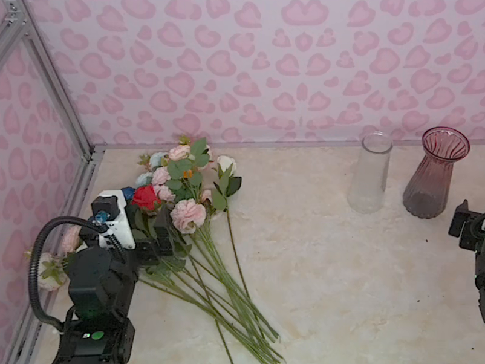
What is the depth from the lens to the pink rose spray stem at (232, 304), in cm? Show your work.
Edges: (183, 247), (281, 362)
Physical size ≈ 32.6 cm
Size in pixels = √((281 − 183)² + (362 − 247)²) = 151 px
Focal length ≈ 450 px
Depth = focal length × physical size ÷ size in pixels = 450 × 32.6 ÷ 151 = 97.2 cm
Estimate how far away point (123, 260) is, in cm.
67.6
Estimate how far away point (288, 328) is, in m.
0.906
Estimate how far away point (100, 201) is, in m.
0.645
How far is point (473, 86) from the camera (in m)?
1.130
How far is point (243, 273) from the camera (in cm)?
98.8
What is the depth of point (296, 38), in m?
1.035
